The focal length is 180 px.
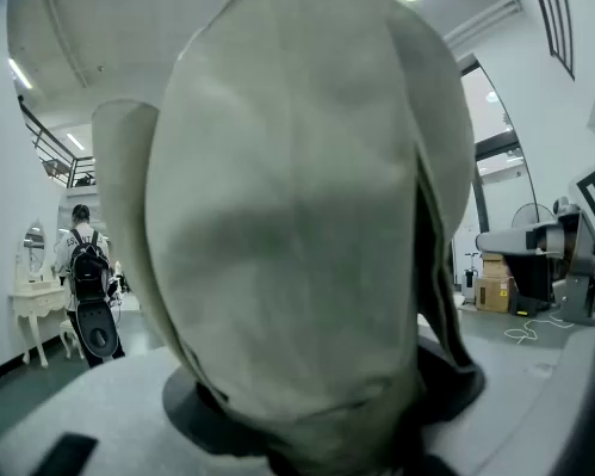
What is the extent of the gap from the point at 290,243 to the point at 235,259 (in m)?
0.017

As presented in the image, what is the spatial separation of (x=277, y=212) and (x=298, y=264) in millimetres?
16

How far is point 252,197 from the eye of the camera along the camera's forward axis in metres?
0.049

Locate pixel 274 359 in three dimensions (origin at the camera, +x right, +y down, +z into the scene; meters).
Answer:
(-0.008, 0.041, 0.054)

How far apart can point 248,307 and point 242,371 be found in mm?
26

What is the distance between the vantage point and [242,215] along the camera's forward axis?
5.0 centimetres

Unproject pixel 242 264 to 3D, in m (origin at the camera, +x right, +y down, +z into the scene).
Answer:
(-0.017, 0.008, 0.053)

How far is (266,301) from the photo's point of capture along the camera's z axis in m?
0.053

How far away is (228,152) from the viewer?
48 millimetres

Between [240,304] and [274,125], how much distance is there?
0.054m

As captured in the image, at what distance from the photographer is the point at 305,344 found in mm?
54

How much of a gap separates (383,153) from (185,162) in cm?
5.8

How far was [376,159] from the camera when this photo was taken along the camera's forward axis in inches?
1.78

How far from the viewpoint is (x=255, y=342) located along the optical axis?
0.177 ft

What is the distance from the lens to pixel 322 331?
54 mm

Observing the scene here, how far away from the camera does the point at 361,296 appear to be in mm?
54

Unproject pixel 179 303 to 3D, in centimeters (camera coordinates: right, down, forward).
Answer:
(-4.0, 2.2, 5.5)

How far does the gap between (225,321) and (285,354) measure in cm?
2.2
